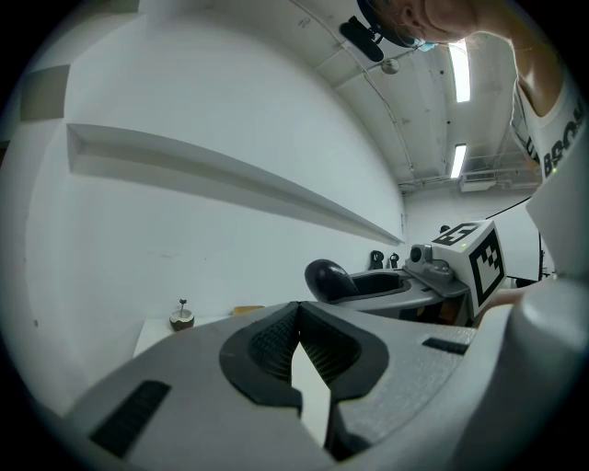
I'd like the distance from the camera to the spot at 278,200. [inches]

35.6 in.

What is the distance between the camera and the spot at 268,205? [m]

0.848 m.

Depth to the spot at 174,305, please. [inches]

18.7 in.

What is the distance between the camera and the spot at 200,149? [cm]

47.4 cm.

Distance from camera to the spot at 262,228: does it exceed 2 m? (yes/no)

No.

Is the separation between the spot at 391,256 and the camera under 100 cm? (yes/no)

No.

